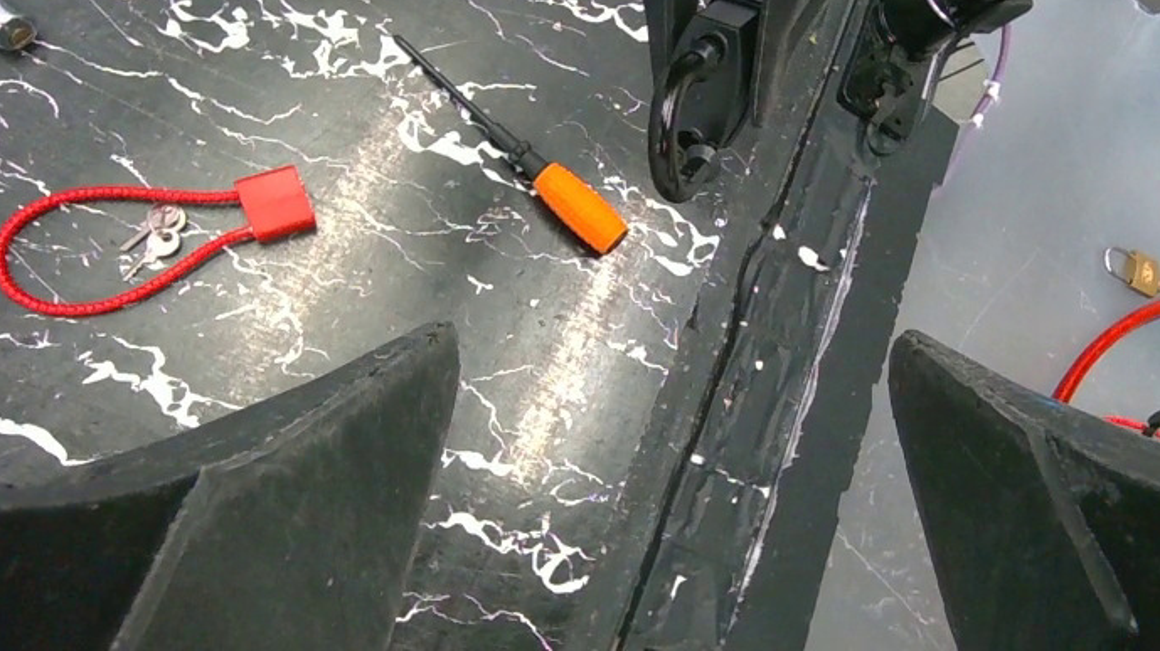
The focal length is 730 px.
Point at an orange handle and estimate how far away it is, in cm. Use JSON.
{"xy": [578, 206], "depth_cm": 44.3}
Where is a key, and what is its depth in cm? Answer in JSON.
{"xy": [162, 246], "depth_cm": 36.8}
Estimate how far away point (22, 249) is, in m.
0.348
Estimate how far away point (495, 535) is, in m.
0.409
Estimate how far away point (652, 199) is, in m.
0.491
